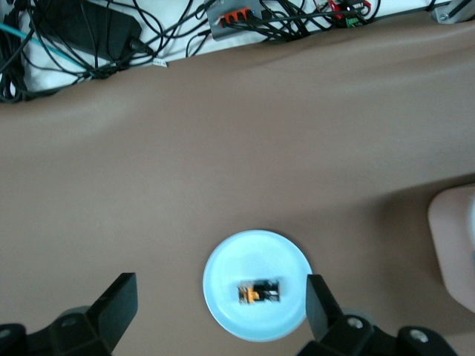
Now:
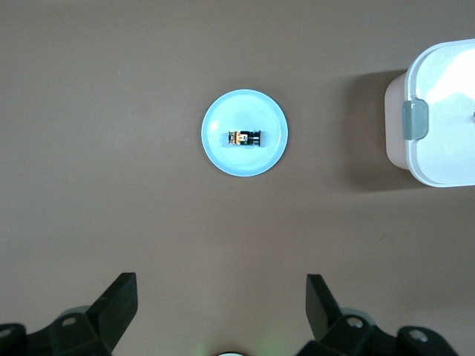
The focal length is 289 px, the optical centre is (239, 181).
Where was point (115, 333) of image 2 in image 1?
on the gripper
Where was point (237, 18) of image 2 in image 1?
[232, 146]
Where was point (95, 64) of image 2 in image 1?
[70, 218]
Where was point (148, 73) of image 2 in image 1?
[132, 221]
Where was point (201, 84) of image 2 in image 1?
[197, 226]
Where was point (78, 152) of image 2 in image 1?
hidden
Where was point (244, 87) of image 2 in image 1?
[253, 227]
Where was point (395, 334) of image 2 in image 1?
on the gripper
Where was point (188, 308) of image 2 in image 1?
out of view
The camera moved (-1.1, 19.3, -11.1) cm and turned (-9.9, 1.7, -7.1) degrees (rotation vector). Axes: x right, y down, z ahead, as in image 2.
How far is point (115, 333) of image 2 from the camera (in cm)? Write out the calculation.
Match in image 1: it moves with the camera, so can't triangulate
Depth by eye ≈ 12.6 cm
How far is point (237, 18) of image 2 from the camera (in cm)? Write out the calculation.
Match in image 1: (232, 146)
Lens distortion: small
Corrected for the turn = (232, 146) rotated by (9.9, -1.7, 7.1) degrees = (231, 93)
Parallax in y = 93 − 18 = 75 px
Pixels from centre = 93 − 181 = -88 px
Depth = (focal length × move down − pixels from centre × move ahead) / parallax = (289 × 19.3 − (-88) × (-11.1)) / 75 = (5577.7 − 976.8) / 75 = 4600.9 / 75 = 61.3 cm
